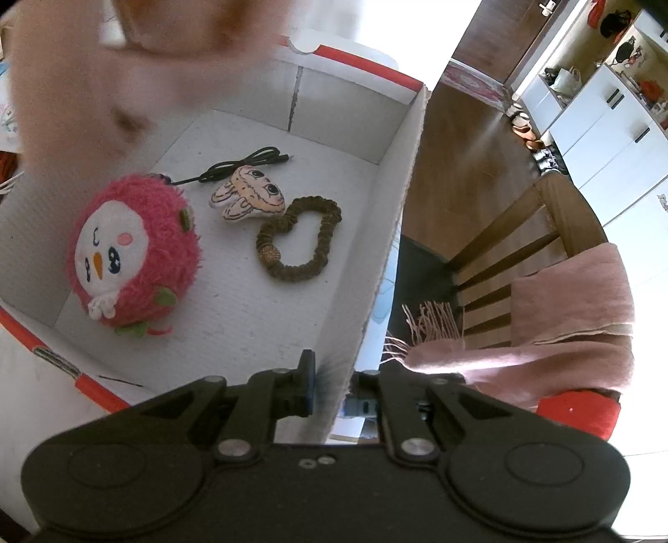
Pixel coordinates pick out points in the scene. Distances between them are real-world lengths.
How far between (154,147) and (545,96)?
112.83 inches

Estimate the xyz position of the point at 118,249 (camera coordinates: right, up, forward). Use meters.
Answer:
(-0.112, 0.018, 0.135)

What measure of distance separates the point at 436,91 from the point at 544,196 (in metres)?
1.933

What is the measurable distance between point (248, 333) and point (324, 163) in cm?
17.4

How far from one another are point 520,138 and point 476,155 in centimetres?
76.1

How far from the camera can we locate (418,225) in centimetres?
127.4

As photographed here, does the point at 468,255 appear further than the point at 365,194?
Yes

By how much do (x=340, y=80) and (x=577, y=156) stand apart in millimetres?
2187

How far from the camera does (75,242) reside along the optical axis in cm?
13.9

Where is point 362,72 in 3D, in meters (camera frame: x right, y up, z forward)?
(0.025, 0.172, 0.212)

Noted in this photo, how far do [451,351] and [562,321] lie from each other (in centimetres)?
22.3

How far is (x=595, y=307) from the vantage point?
301mm

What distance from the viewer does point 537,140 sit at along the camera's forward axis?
183.1cm

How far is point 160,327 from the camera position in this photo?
0.637 ft

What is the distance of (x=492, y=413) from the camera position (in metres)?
0.066

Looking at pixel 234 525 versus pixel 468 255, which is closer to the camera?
pixel 234 525

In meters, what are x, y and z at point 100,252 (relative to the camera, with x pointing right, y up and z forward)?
(-0.126, 0.017, 0.134)

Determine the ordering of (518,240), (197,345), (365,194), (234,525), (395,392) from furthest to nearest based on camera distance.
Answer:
(518,240) > (365,194) > (197,345) > (395,392) > (234,525)

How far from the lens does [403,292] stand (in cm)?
62.8

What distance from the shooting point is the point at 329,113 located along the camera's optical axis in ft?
0.854

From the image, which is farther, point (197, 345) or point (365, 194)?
point (365, 194)

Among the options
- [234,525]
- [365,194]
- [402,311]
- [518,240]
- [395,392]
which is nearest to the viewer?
[234,525]

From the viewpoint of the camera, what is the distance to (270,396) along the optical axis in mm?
78
